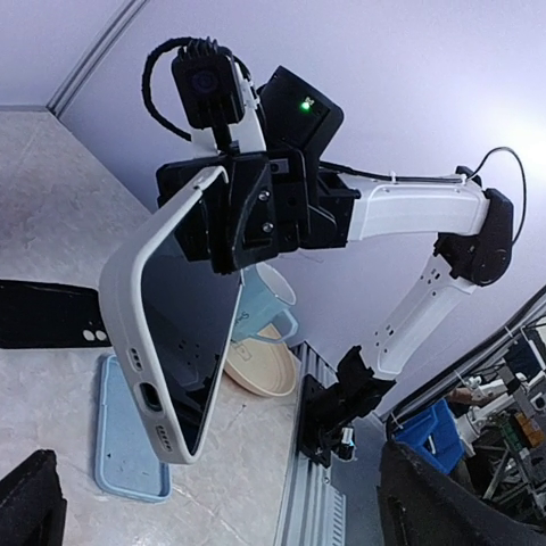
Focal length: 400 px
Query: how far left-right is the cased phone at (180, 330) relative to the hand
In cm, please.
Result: 1.2 centimeters left
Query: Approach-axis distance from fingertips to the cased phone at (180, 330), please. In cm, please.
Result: about 3.8 centimeters
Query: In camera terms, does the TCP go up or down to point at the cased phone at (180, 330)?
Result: up
